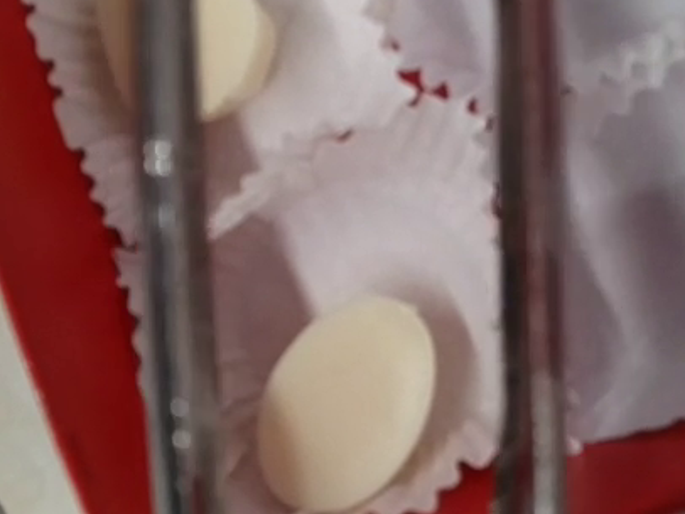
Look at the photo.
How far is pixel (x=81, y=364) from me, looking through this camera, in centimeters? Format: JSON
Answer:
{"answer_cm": 12.8}
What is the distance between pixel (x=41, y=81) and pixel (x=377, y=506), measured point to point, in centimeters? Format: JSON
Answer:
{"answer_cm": 9.1}
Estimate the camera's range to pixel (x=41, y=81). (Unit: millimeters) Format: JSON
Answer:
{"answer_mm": 142}
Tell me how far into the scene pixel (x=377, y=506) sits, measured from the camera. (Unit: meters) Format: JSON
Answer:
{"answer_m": 0.138}
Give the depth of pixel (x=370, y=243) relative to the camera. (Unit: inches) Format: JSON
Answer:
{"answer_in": 6.2}
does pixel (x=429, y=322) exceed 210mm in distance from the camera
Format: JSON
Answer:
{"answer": false}
